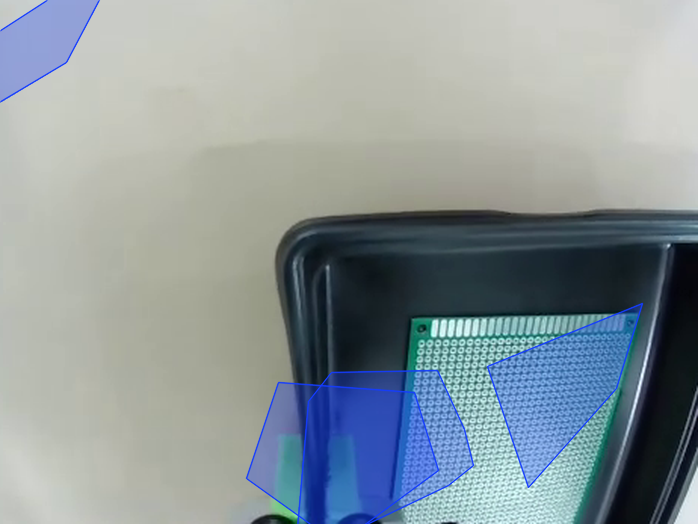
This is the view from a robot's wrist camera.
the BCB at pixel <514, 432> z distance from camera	17.2cm
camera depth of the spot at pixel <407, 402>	16.2cm
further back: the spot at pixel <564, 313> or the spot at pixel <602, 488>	the spot at pixel <602, 488>
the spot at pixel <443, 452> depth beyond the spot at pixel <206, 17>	4.7cm
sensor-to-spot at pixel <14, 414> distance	14.6cm
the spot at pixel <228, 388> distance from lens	15.3cm
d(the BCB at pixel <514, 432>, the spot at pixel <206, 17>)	15.7cm
